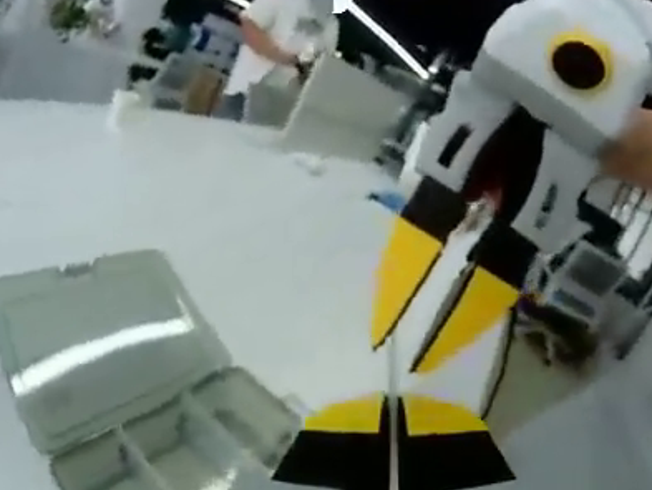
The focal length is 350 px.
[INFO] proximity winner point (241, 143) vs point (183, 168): point (183, 168)
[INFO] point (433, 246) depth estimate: 12.4 centimetres
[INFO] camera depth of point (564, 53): 9.6 centimetres
